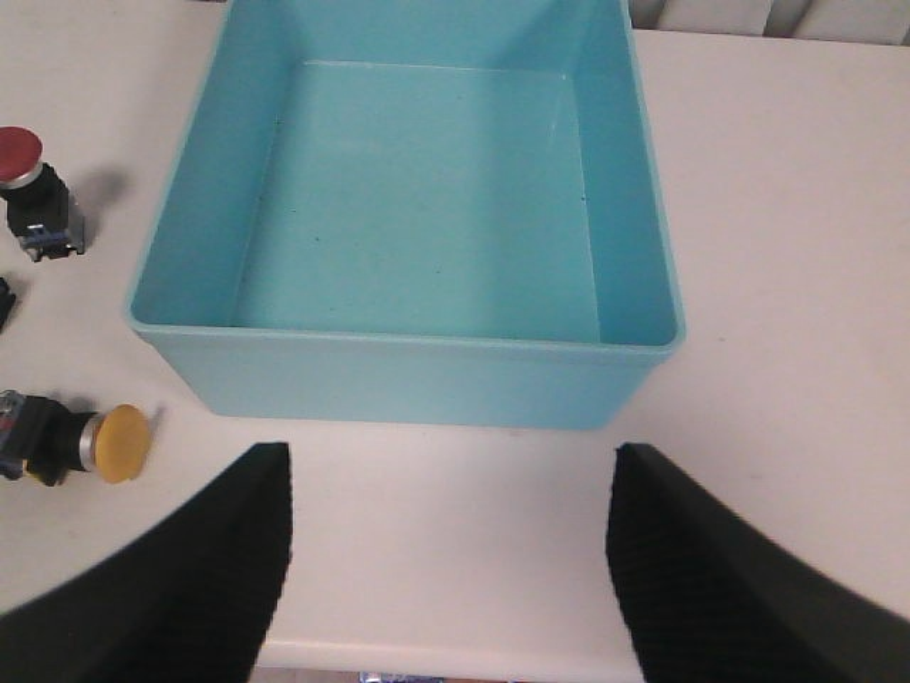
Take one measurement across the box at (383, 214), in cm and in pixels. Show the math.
Real size: about 23.4 cm
Edges: (161, 214), (661, 214)
Size in pixels = 661 - 161 = 500 px
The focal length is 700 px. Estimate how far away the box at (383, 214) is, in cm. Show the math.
Depth = focal length * real size / size in pixels = 700 * 23.4 / 500 = 32.8 cm
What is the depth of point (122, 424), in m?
0.35
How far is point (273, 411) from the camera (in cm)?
37.2
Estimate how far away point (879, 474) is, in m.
0.38
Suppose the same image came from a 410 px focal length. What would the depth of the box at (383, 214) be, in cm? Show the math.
Depth = focal length * real size / size in pixels = 410 * 23.4 / 500 = 19.2 cm
